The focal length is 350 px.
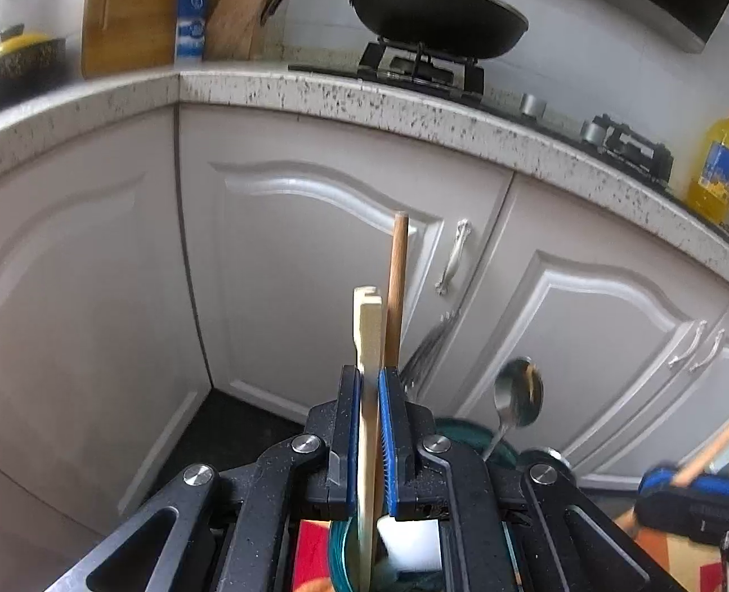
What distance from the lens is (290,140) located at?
1.244ft

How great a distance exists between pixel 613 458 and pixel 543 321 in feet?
1.70

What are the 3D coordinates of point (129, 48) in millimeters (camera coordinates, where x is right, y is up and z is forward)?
(-462, 484, 425)

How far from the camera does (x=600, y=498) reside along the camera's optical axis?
0.70 meters

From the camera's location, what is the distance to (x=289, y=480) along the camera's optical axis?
0.217 feet

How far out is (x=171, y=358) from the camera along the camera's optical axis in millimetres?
588

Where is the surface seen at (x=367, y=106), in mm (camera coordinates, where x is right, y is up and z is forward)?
(3, 194, 317)

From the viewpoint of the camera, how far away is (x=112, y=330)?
0.40 meters

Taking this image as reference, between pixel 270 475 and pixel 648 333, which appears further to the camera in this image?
pixel 648 333

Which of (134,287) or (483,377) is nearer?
(134,287)

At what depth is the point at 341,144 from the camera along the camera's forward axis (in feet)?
1.21

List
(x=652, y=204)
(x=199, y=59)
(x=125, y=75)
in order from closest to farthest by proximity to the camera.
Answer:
(x=652, y=204) < (x=125, y=75) < (x=199, y=59)

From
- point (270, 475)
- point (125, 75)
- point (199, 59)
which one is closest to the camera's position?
point (270, 475)

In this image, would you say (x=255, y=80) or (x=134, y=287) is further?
(x=134, y=287)

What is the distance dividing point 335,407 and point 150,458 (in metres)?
0.69

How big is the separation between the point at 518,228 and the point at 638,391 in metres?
0.41

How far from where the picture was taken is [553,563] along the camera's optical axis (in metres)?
0.04

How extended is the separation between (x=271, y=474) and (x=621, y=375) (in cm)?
60.6

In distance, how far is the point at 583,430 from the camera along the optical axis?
0.56 m

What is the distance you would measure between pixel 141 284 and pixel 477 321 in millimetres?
502

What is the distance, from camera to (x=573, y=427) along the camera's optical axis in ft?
1.83

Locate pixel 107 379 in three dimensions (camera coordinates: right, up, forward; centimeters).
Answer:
(-38.8, -12.6, 40.8)

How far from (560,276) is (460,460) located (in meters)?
0.40
